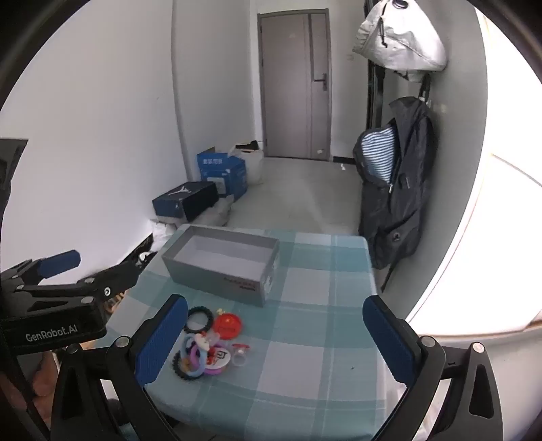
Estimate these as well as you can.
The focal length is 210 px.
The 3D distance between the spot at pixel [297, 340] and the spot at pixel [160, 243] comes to 1.029 metres.
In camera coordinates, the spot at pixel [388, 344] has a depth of 0.073 metres.
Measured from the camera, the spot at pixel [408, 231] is 0.444 metres away.
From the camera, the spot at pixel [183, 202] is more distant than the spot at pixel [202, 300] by 0.693 metres.
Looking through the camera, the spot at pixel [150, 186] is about 1.041 metres away.
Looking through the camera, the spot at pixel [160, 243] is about 1.031 metres away.
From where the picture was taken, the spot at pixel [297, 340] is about 0.257 metres away.
